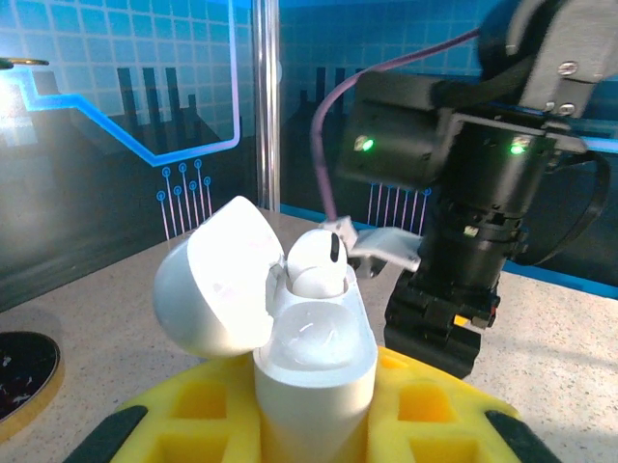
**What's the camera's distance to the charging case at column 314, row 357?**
6.1 cm

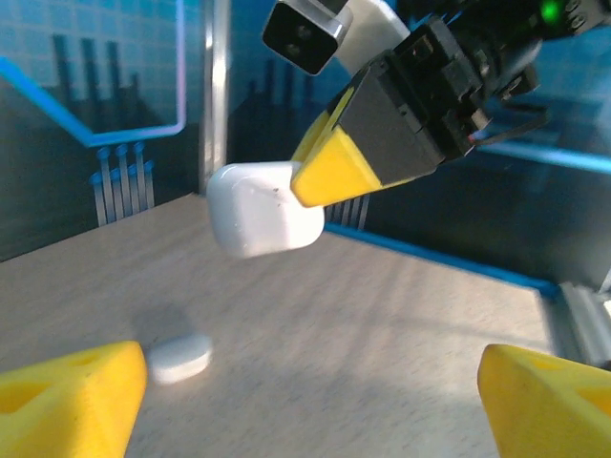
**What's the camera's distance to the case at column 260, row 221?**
17.2 cm

